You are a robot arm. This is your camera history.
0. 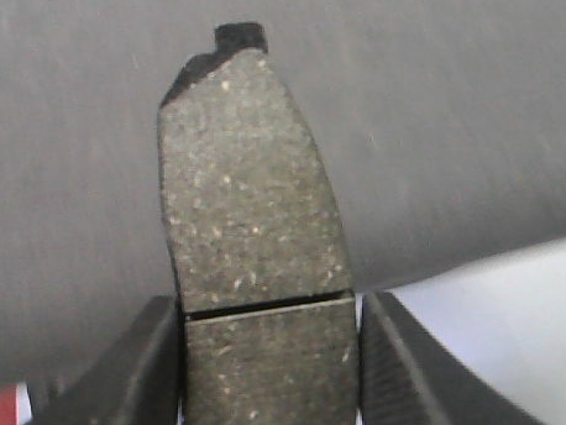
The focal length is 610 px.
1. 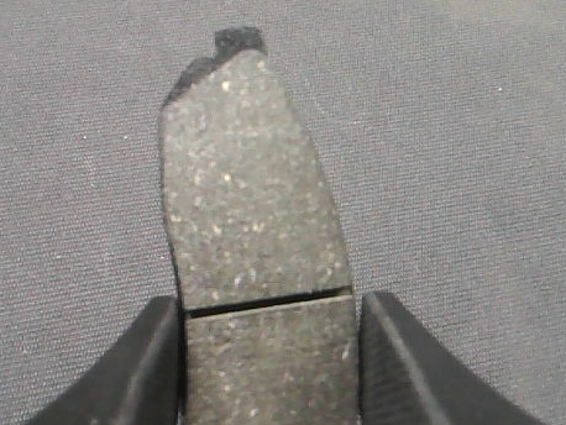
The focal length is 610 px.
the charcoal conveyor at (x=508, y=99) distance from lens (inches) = 13.7
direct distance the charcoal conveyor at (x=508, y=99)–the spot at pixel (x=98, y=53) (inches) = 9.1
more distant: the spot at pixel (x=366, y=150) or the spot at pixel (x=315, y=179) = spot at pixel (x=366, y=150)
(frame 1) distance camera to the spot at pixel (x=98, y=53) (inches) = 13.1
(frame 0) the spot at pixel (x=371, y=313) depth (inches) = 4.3
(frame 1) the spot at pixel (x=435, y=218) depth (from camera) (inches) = 12.1
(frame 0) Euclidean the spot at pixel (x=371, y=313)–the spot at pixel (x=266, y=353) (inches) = 0.8
